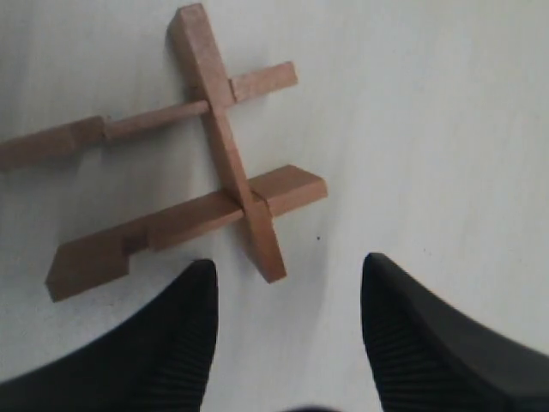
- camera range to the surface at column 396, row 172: 15.9 cm
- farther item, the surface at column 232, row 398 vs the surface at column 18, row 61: the surface at column 232, row 398
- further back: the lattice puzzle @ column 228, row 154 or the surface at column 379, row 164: the surface at column 379, row 164
